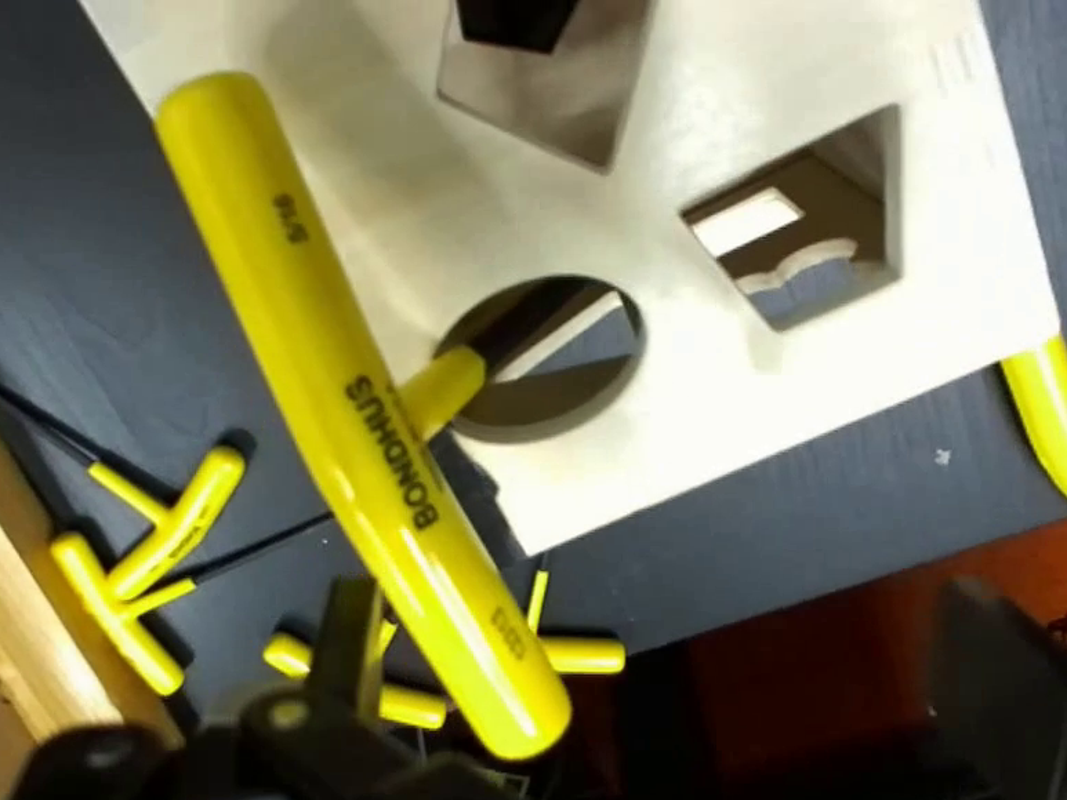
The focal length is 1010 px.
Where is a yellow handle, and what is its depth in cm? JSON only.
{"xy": [227, 149], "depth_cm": 15.8}
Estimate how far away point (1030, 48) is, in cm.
30.2
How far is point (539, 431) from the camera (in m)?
0.218
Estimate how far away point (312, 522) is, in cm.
38.5
